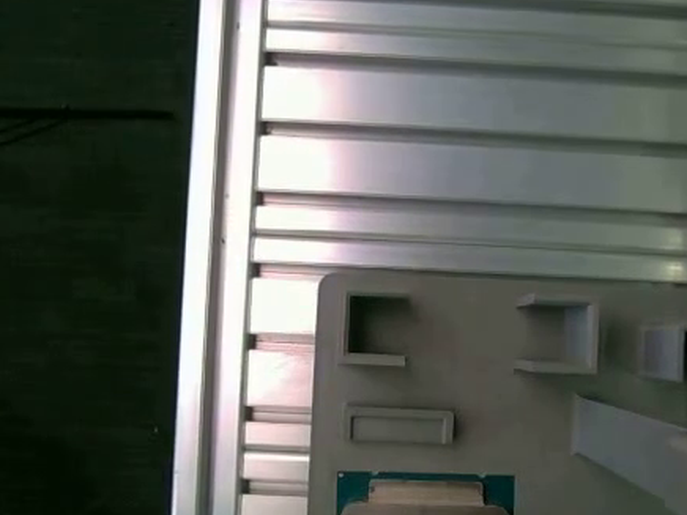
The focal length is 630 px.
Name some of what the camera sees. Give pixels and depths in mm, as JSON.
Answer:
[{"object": "ribbed metal tabletop", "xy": [514, 117], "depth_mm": 354}, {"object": "grey plastic fixture", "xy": [514, 385], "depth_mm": 330}]

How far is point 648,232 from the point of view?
0.343 m

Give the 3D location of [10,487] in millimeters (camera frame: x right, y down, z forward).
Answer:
(-629, 435, 1179)

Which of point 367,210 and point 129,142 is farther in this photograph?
point 129,142

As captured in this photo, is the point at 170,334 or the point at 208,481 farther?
the point at 170,334

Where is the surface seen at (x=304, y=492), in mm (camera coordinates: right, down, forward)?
(-21, 129, 336)

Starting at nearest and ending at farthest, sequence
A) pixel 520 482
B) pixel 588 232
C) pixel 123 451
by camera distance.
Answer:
pixel 520 482
pixel 588 232
pixel 123 451

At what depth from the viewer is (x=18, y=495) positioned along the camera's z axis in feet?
3.859

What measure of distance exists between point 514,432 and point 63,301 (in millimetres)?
1087

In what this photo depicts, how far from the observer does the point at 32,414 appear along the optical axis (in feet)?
3.917

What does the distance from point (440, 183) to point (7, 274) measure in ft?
3.690

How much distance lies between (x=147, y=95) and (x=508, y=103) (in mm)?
1035

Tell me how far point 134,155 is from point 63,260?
24.3 cm

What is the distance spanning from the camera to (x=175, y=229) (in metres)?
1.218

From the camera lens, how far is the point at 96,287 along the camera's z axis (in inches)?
47.91

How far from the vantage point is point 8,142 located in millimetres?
1181

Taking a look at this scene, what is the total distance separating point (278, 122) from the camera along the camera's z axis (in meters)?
0.363

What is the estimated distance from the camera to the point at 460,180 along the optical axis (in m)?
0.351
